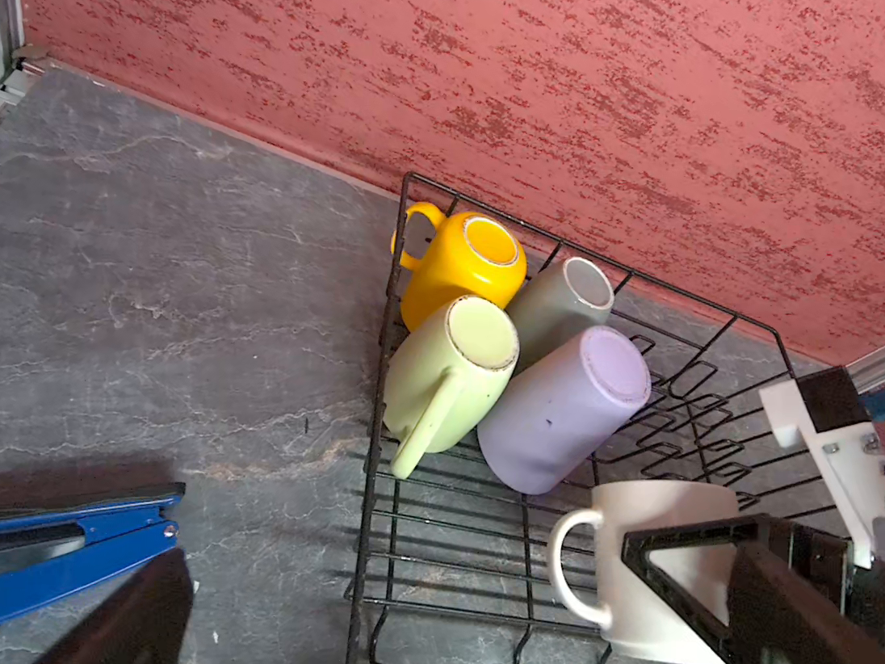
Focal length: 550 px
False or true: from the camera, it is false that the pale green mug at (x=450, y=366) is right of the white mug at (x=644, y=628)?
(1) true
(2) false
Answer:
(1) true
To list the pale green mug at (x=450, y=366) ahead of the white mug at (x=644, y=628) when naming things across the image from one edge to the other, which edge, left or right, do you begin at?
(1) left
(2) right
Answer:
(1) left
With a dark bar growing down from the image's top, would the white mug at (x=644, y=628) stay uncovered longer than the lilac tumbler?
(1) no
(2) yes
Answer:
(2) yes
